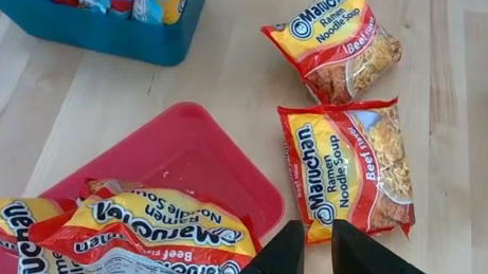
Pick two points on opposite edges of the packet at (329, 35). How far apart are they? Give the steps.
Physical span ≈ 10.0 cm
Edges: (309, 6), (367, 88)
Span in the image = sqrt((367 - 309)^2 + (88 - 6)^2) = 100 px
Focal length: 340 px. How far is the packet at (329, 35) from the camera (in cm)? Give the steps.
Distance from the camera = focal length * physical span / span in the image = 340 * 10.0 / 100 = 34.0 cm
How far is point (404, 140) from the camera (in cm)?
37.1
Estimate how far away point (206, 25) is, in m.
0.386
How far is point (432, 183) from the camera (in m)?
0.359
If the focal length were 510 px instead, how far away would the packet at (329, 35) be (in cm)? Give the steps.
Distance from the camera = focal length * physical span / span in the image = 510 * 10.0 / 100 = 51.0 cm
